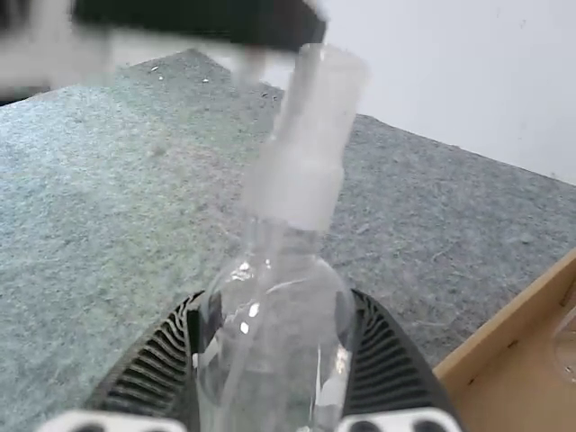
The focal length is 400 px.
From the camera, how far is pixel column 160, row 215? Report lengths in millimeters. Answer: 314
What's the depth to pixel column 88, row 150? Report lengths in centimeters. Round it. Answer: 38
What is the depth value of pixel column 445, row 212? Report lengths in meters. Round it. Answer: 0.31
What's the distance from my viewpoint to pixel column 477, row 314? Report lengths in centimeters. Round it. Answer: 24
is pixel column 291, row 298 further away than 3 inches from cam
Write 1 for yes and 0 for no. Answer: 1
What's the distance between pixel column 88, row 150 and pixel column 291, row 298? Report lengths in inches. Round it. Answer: 13
